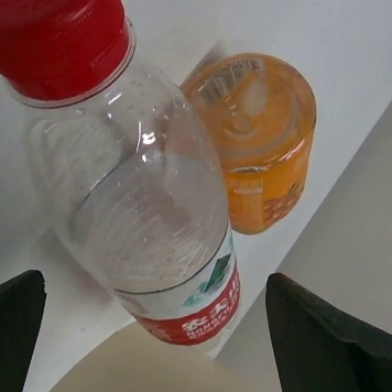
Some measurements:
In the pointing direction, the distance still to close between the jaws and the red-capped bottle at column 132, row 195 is 0.005 m.
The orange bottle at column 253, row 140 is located 0.077 m from the end effector's fingertips.
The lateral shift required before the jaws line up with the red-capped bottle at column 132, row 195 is 0.005 m to the left.
